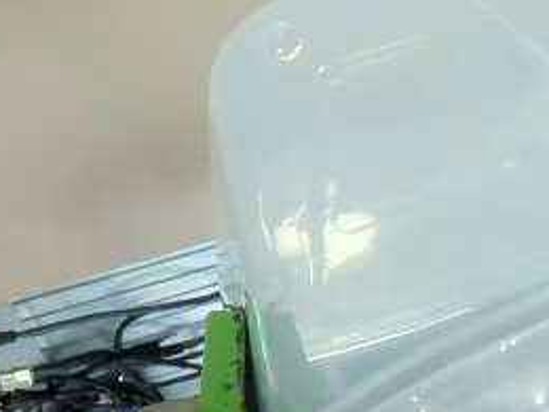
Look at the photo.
I want to know how far the point at (134, 5) is from the point at (26, 182). (Unit: centimeters)
Answer: 11.0cm
With the point at (9, 178) as zero, what's the depth of the point at (89, 296), in centimeters?
Answer: 31.4cm
Estimate the true distance between the point at (55, 108) and the point at (30, 20). (Unit: centimeters)
Answer: 5.0cm
